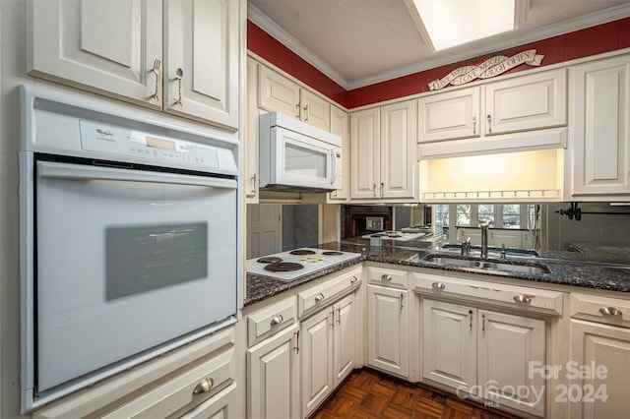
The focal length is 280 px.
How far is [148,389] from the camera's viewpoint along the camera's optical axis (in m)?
0.87

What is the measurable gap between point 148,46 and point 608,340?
7.85 ft

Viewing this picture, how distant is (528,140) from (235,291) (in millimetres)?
2082

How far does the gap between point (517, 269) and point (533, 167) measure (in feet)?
2.52

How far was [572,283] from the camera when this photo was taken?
1.49m

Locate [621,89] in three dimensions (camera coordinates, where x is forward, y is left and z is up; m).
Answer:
(1.66, -1.82, 0.72)

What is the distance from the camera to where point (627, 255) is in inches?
70.6

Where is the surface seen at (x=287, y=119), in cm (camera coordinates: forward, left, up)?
(170, 17, 55)

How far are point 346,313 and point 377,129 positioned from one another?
5.20 feet

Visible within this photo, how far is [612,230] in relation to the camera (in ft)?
6.05

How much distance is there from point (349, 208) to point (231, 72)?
1931 mm

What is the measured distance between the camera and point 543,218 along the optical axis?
6.61 ft

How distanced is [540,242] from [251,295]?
209cm

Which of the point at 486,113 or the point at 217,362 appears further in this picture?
the point at 486,113

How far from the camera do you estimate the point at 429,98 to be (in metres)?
2.25

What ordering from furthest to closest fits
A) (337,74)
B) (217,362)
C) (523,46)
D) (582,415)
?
(337,74)
(523,46)
(582,415)
(217,362)

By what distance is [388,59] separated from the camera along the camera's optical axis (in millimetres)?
2256

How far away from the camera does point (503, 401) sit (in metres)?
1.70

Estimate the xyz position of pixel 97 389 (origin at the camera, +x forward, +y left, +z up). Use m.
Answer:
(0.76, 0.59, -0.49)

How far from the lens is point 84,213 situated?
0.71 m

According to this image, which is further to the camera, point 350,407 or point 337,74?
point 337,74

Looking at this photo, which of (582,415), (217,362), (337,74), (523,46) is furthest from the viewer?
(337,74)
